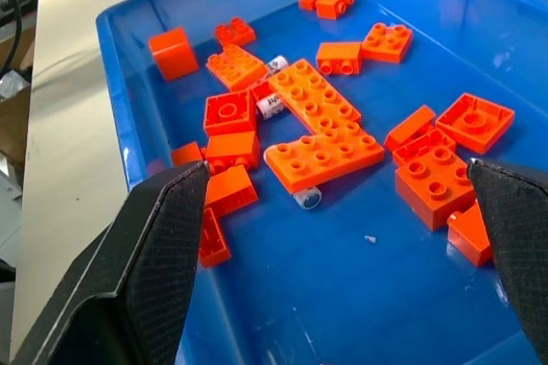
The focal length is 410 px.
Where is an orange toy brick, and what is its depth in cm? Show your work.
Position in the image: (473, 121)
Edges: (455, 102), (499, 137)
Size in the image = √((499 − 455)² + (137 − 102)²) = 56 px
Real size ≈ 2.9 cm
Distance = focal length × real size / size in the image = 410 × 2.9 / 56 = 21.2 cm
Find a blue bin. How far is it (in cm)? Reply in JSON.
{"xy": [397, 310], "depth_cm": 17.3}
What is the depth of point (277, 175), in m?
0.222
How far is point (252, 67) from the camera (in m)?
0.296
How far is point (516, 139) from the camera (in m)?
0.215
